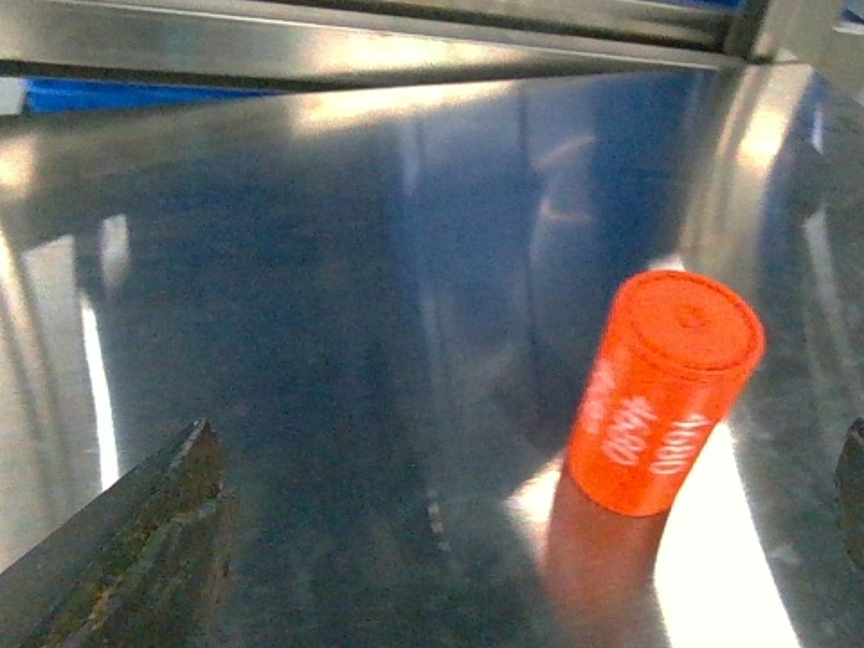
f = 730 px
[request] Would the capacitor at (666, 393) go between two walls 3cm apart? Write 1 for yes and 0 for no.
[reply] 0
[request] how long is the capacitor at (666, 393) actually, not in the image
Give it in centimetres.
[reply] Somewhere around 9.3cm.
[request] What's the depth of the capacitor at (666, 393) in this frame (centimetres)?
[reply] Maybe 22.4cm.
